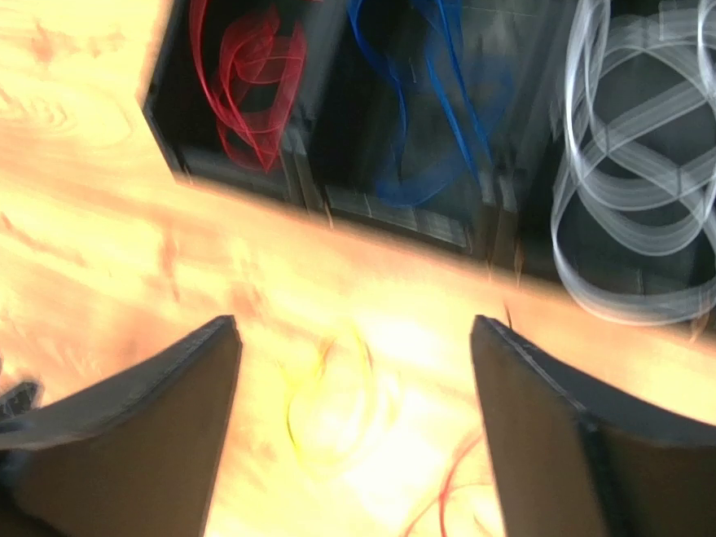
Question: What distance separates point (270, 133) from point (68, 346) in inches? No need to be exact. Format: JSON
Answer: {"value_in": 11}

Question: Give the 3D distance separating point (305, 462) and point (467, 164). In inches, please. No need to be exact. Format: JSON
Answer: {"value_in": 9}

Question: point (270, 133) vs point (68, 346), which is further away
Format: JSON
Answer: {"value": "point (68, 346)"}

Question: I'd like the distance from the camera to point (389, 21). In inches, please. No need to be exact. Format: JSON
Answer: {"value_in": 13}

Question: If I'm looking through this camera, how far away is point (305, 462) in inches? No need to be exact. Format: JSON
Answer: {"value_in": 15}

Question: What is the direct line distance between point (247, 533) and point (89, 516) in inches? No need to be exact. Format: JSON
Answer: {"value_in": 15}

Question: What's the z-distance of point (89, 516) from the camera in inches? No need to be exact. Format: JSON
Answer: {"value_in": 3}

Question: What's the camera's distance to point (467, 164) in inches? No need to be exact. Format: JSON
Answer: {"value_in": 13}

